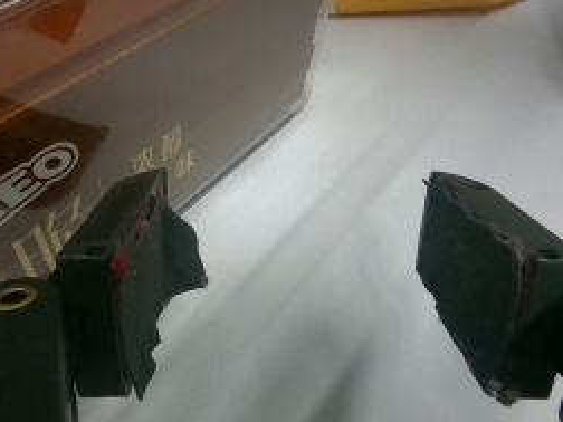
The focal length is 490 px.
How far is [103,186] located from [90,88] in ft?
0.064

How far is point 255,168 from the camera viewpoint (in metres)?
0.153

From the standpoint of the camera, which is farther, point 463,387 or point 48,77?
point 463,387

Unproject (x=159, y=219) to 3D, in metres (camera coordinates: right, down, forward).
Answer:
(-0.021, 0.001, 0.081)

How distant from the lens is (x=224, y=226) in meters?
0.138

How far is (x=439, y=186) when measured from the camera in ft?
0.281

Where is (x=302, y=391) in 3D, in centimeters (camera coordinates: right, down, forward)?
(0.5, 4.2, 11.4)

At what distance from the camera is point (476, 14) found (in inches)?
8.91

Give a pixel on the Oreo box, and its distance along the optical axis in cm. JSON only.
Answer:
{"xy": [56, 114], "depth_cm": 8.1}

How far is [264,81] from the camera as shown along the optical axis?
0.461 feet

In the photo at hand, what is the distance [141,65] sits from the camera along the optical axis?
0.092 m

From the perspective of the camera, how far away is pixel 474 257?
73mm

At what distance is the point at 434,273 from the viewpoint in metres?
0.086

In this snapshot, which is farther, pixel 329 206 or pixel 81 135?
pixel 329 206

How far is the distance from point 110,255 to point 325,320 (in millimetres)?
77

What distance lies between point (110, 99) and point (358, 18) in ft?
0.500

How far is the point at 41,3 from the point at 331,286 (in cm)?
9.5

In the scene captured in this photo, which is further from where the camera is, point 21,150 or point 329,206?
point 329,206
